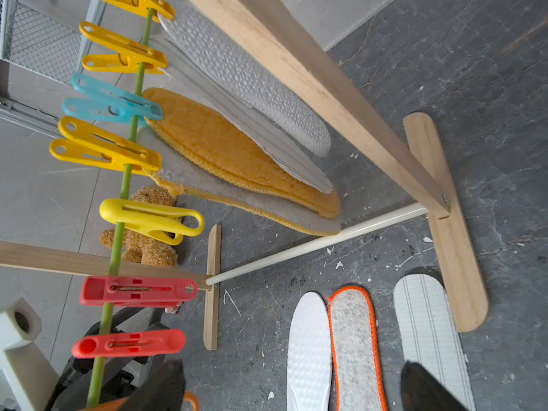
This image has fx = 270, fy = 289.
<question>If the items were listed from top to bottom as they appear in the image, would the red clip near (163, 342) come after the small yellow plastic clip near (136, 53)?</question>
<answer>yes</answer>
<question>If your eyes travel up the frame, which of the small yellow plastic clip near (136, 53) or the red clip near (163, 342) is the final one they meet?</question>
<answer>the small yellow plastic clip</answer>
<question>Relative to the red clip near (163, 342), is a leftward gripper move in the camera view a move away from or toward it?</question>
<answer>toward</answer>
